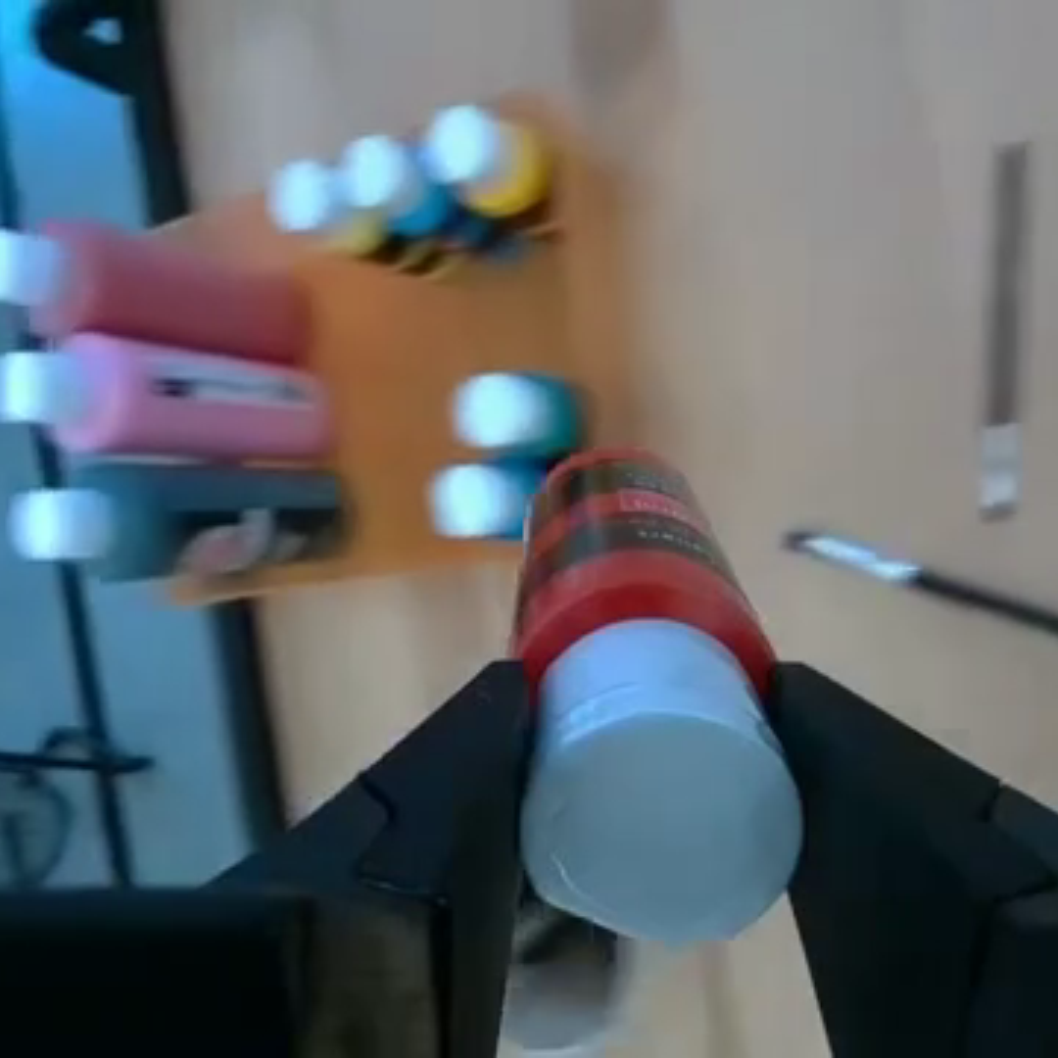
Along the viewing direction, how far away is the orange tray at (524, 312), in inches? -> 17.7 inches
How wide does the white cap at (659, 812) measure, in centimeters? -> 2.4 centimeters
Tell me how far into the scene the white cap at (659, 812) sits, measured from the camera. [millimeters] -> 87 millimeters
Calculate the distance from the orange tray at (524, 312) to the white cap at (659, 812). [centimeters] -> 38.8 centimeters
